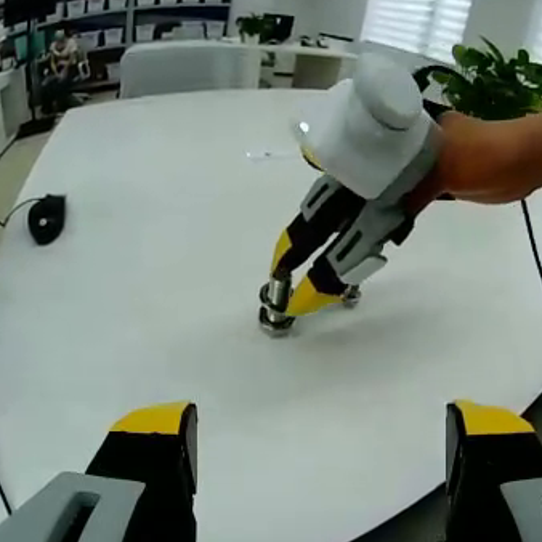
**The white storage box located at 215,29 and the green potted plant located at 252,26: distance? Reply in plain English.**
~1528 millimeters

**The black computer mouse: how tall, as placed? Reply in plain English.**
I'd say 32 millimeters.

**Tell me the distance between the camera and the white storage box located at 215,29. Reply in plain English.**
Roughly 3526 millimeters.

